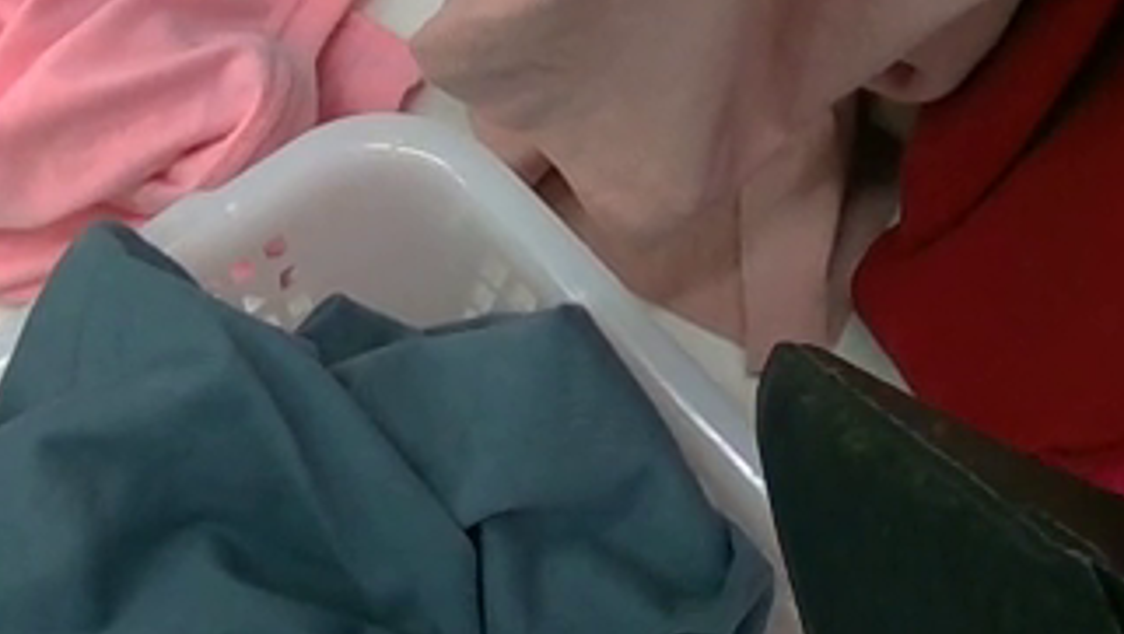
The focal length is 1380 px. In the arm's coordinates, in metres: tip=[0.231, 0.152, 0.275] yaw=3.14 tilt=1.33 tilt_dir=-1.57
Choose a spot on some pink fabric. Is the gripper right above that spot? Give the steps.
Pink fabric: pixel (22, 12)
Spot straight below the gripper: (378, 619)
Gap right in the image ≈ -0.100 m
Gap up in the image ≈ 0.172 m
Image right, in the arm's axes = (cos(yaw), sin(yaw)) = (cos(3.14), sin(3.14)) = (-1.000, 0.002)
Image up, in the arm's axes = (-sin(yaw), cos(yaw)) = (-0.002, -1.000)
Move = gap right · image right + gap up · image up = -0.100 · (-1.000, 0.002) + 0.172 · (-0.002, -1.000) = (0.100, -0.172) m
New position = tip + move = (0.231, 0.152) + (0.100, -0.172) = (0.331, -0.020) m
Length of the move = √(0.100² + (-0.172)²) = 0.199 m
Lined up (within 0.02 m)? 0.199 ≥ 0.02, so no
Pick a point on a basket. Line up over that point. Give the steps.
Basket: pixel (393, 211)
Spot straight below the gripper: (378, 619)
Gap right in the image ≈ 0.005 m
Gap up in the image ≈ 0.102 m
Image right, in the arm's axes = (cos(yaw), sin(yaw)) = (cos(3.14), sin(3.14)) = (-1.000, 0.002)
Image up, in the arm's axes = (-sin(yaw), cos(yaw)) = (-0.002, -1.000)
Move = gap right · image right + gap up · image up = 0.005 · (-1.000, 0.002) + 0.102 · (-0.002, -1.000) = (-0.005, -0.102) m
New position = tip + move = (0.231, 0.152) + (-0.005, -0.102) = (0.226, 0.050) m
Length of the move = √((-0.005)² + (-0.102)²) = 0.102 m
Lined up before the move (within 0.02 m)? 0.102 ≥ 0.02, so no
